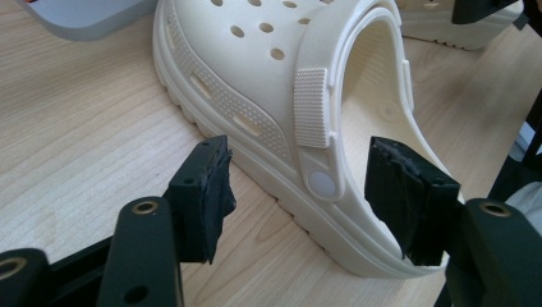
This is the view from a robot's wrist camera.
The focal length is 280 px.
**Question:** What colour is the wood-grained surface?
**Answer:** Light beige-brown

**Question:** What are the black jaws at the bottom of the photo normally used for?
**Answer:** Gripping and picking up objects

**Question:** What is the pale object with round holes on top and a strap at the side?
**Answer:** It is a clog-style shoe.

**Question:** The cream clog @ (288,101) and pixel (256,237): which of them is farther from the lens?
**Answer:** pixel (256,237)

